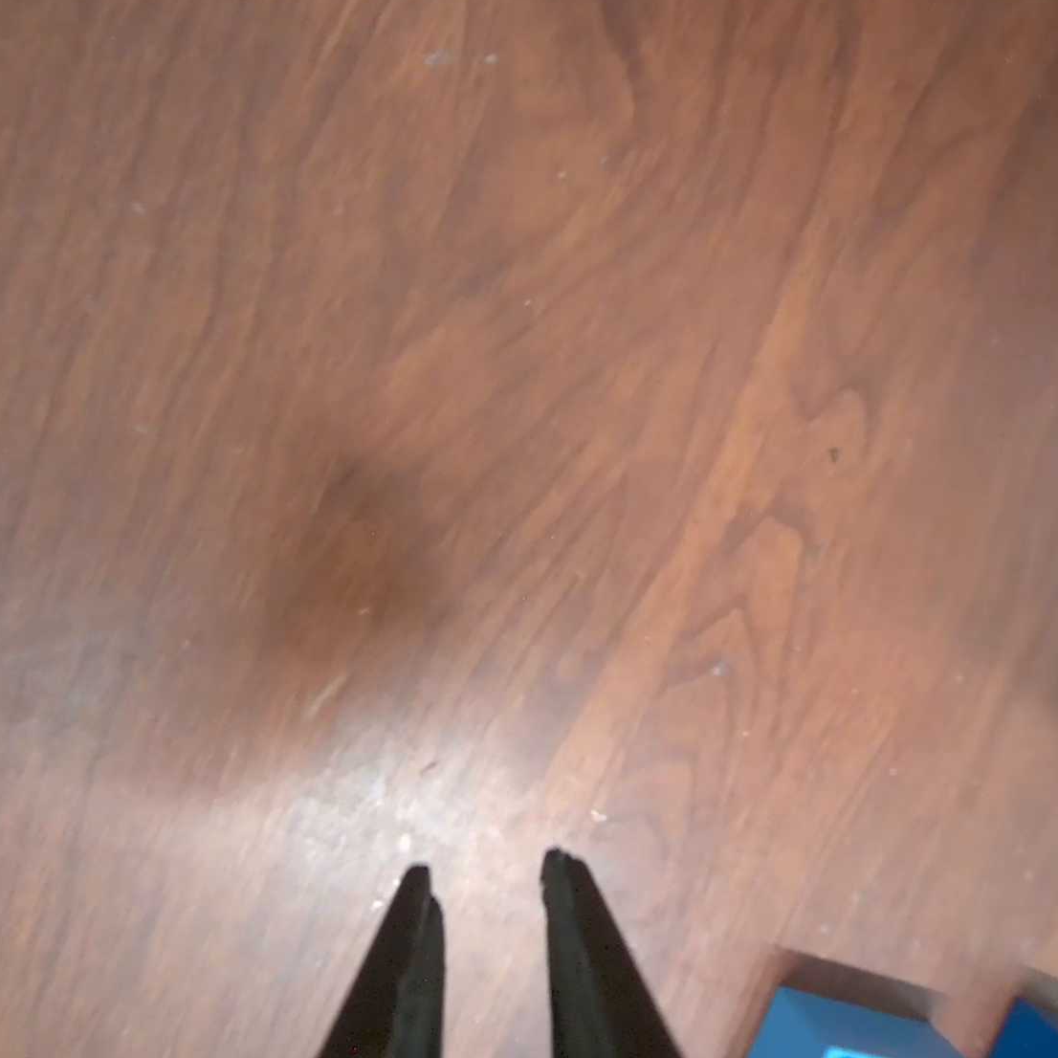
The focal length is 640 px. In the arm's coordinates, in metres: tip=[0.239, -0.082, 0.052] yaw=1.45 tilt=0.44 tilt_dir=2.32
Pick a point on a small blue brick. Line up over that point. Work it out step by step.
Small blue brick: at (817, 1036)
Where the gripper would land: (446, 734)
Offset right in the picture: about 0.092 m
Offset up in the picture: about -0.085 m
Picture right, in the arm's axes = (cos(yaw), sin(yaw)) = (cos(1.45), sin(1.45)) = (0.121, 0.993)
Picture up, in the arm's axes = (-sin(yaw), cos(yaw)) = (-0.993, 0.121)
Move = offset right * picture right + offset up * picture up = 0.092 * (0.121, 0.993) + (-0.085) * (-0.993, 0.121) = (0.096, 0.081) m
Target = tip + move = (0.239, -0.082) + (0.096, 0.081) = (0.335, -0.001) m
Distance to move = sqrt(0.096^2 + 0.081^2) = 0.126 m
Already lined up (within 0.02 m)? 0.126 >= 0.02, so no
